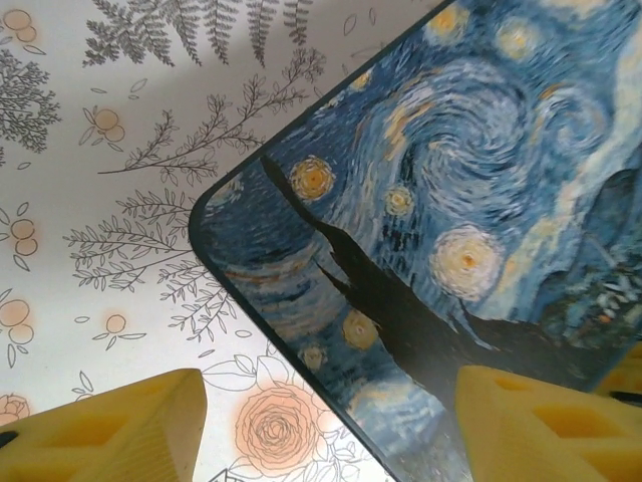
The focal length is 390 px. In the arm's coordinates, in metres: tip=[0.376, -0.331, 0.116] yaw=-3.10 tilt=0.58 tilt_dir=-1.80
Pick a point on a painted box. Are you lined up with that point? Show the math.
Painted box: pixel (451, 201)
Spot straight below the gripper: (320, 367)
Gap right in the picture ~ 0.042 m
Gap up in the picture ~ 0.048 m
Picture right, in the arm's axes = (cos(yaw), sin(yaw)) = (cos(-3.10), sin(-3.10)) = (-0.999, -0.042)
Picture up, in the arm's axes = (-sin(yaw), cos(yaw)) = (0.042, -0.999)
Move = gap right * picture right + gap up * picture up = 0.042 * (-0.999, -0.042) + 0.048 * (0.042, -0.999) = (-0.040, -0.050) m
Goal = tip + move = (0.376, -0.331) + (-0.040, -0.050) = (0.336, -0.381) m
Distance to move = sqrt((-0.040)**2 + (-0.050)**2) = 0.064 m
Lined up (within 0.02 m)? 0.064 >= 0.02, so no
